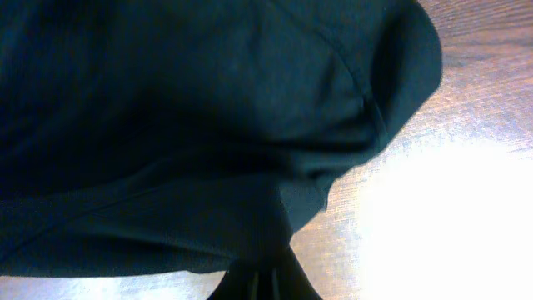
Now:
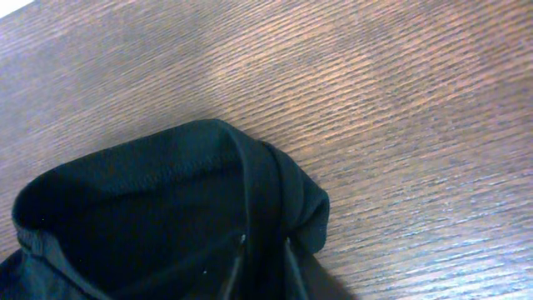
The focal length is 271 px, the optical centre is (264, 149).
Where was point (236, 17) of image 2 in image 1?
out of view
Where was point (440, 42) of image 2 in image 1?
out of view
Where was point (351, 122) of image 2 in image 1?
out of view
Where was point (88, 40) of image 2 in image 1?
out of view
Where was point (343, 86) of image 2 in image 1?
out of view
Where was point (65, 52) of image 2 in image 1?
out of view
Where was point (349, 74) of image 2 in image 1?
out of view
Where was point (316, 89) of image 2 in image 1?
out of view
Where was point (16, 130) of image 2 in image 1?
out of view
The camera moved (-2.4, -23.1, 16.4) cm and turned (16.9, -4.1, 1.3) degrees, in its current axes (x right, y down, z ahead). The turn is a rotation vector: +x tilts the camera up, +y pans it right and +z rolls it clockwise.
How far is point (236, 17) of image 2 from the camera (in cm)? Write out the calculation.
Match in image 1: out of view, so can't triangulate
Depth by eye ~ 14.0 cm
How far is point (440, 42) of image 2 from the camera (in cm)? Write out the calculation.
Match in image 1: out of view, so can't triangulate
Depth by eye ~ 11.6 cm
